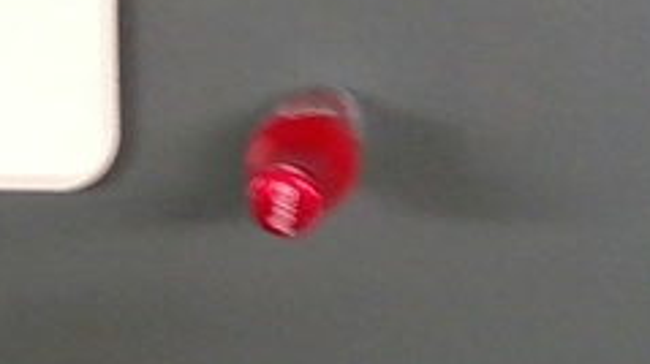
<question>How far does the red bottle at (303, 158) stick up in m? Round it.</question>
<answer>0.18 m</answer>
